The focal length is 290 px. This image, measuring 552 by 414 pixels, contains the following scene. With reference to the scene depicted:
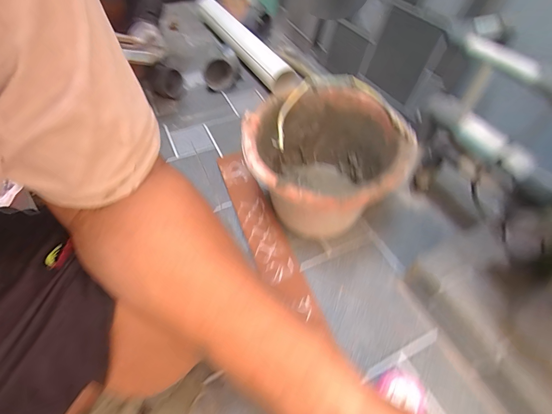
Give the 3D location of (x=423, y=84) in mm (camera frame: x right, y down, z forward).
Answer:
(396, -330, 779)

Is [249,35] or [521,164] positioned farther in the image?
[249,35]

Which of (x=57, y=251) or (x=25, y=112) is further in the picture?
(x=57, y=251)

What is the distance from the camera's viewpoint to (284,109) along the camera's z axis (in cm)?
57.7

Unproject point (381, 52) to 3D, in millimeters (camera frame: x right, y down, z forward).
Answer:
(310, -455, 853)

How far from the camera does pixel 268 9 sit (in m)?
1.144

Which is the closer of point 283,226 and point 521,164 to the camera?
point 521,164

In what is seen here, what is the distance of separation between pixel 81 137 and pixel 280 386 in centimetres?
21.1

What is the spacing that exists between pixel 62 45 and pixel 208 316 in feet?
0.622

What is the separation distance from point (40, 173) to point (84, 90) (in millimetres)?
69

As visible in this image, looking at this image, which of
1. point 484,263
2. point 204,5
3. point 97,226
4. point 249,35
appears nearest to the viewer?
point 97,226

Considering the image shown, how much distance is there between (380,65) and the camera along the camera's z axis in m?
0.901

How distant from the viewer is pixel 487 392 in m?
0.425

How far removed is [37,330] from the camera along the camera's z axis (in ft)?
0.794

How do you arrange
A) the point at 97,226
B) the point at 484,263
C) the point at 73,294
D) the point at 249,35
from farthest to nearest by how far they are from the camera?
the point at 249,35 → the point at 484,263 → the point at 73,294 → the point at 97,226

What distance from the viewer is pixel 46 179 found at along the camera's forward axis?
0.204 metres

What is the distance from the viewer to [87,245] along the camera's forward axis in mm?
235

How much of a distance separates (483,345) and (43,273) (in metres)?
0.537

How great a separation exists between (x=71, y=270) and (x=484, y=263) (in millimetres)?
551

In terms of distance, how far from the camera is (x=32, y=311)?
0.807 ft

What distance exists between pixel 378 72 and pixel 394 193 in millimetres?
470

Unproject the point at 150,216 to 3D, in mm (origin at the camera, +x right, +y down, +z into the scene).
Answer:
(-100, 8, 230)

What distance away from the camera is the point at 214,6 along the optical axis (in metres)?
1.158
